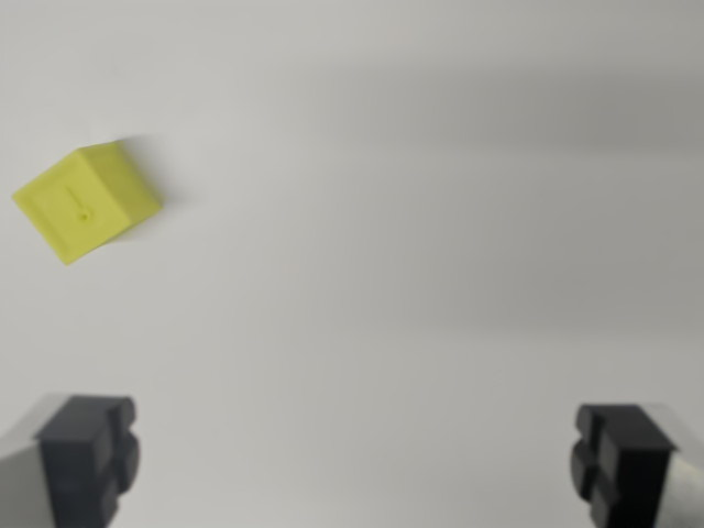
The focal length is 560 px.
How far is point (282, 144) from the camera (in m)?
0.38
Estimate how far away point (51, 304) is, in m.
0.42
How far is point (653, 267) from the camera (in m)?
0.41
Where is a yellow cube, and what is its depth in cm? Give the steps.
Position in the image: (88, 204)
Opposite edges: (41, 233), (138, 166)
Apparent span = sqrt((138 - 41)**2 + (233 - 166)**2) = 118 px
Actual span ~ 7.7 cm
Depth = focal length * actual span / apparent span = 560 * 7.7 / 118 = 36.5 cm
